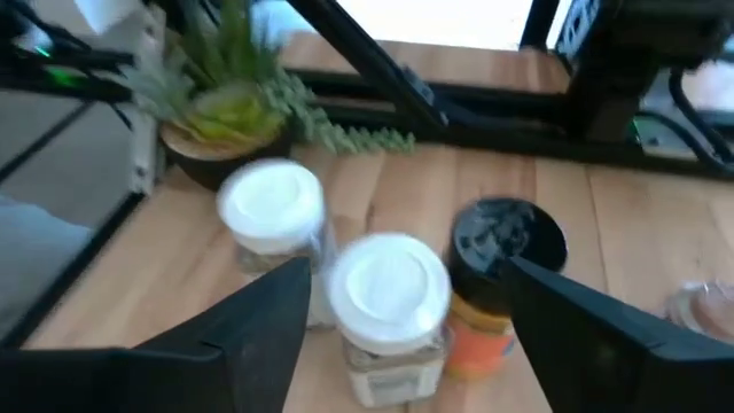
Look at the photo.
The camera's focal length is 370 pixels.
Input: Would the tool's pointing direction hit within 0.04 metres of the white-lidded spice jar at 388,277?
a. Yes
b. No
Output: a
